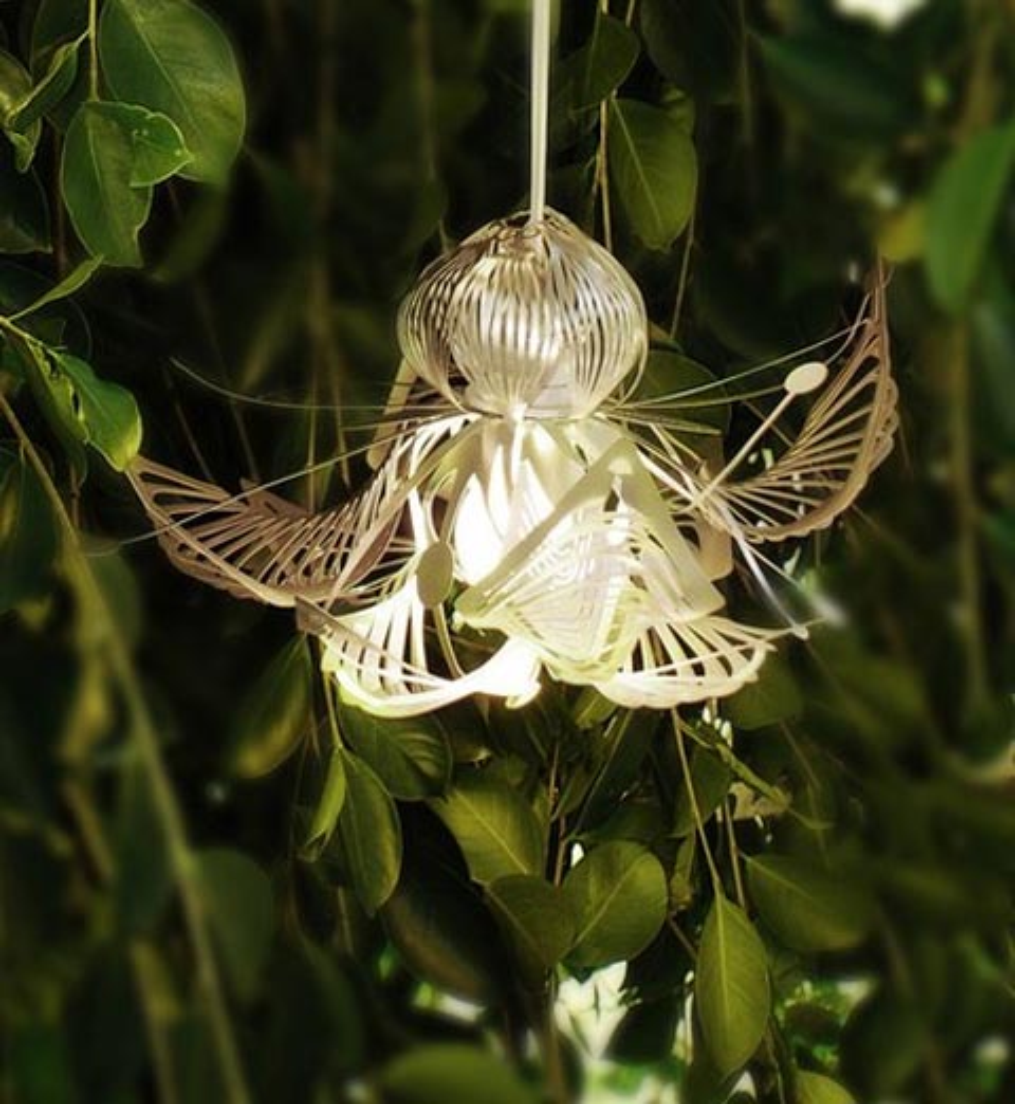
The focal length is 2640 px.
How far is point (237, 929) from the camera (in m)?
0.57
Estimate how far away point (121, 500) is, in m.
1.03
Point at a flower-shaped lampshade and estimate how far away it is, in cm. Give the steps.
Position in the image: (544, 498)
Edges: (182, 567), (893, 421)
Size in pixels = √((893 − 182)² + (567 − 421)²) = 726 px
True size ≈ 25.0 cm
Depth = focal length × true size / size in pixels = 2640 × 25.0 / 726 = 90.9 cm
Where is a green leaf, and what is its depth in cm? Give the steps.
Position in the image: (730, 986)
Edges: (724, 897), (732, 1071)
Size in pixels = √((732 − 724)² + (1071 − 897)²) = 174 px
True size ≈ 7.2 cm
Depth = focal length × true size / size in pixels = 2640 × 7.2 / 174 = 109.2 cm
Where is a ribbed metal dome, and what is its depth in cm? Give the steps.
Position in the image: (525, 320)
Edges: (398, 322), (646, 320)
Size in pixels = √((646 − 398)² + (322 − 320)²) = 248 px
True size ≈ 8.5 cm
Depth = focal length × true size / size in pixels = 2640 × 8.5 / 248 = 90.5 cm
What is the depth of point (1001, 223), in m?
0.55
